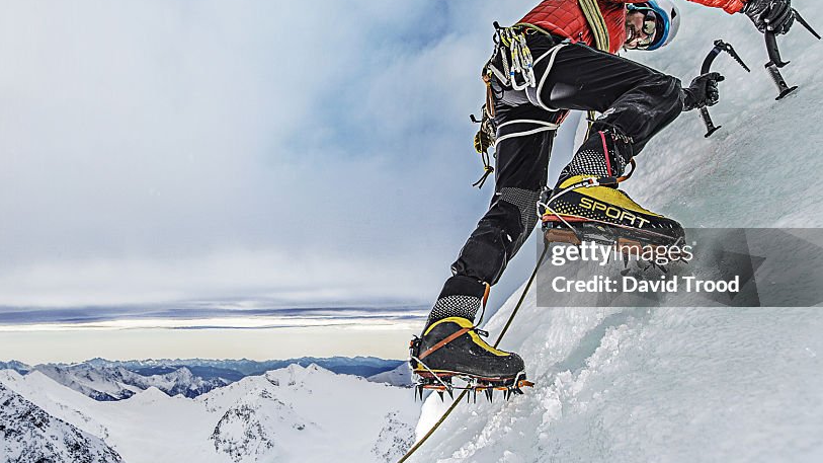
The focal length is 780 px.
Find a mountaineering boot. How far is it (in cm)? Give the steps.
Location: (603, 198)
Edges: (572, 159), (644, 245)
Span in the image = √((644 - 572)² + (245 - 159)²) = 112 px
Physical span ≈ 26.7 cm
Distance = focal length · physical span / span in the image = 780 · 26.7 / 112 = 185.9 cm
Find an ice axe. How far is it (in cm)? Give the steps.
Location: (706, 69)
Edges: (705, 137), (724, 41)
Span in the image = √((724 - 705)² + (137 - 41)²) = 98 px
Physical span ≈ 31.6 cm
Distance = focal length · physical span / span in the image = 780 · 31.6 / 98 = 251.5 cm
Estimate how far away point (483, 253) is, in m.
2.068
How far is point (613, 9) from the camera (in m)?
2.483
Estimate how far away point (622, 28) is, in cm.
253.5
